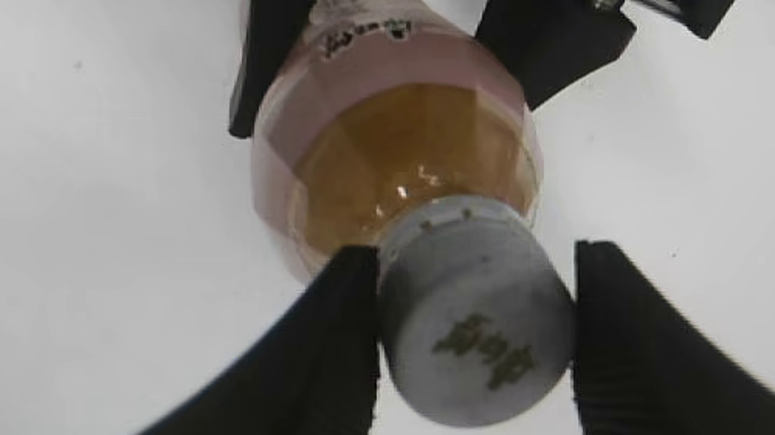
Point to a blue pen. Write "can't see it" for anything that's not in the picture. can't see it
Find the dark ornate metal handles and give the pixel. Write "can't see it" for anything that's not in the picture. can't see it
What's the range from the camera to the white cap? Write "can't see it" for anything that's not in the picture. The camera is 10.7 centimetres from the white cap.
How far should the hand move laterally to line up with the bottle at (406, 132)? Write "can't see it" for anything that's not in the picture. I'd say 1.2 centimetres to the left.
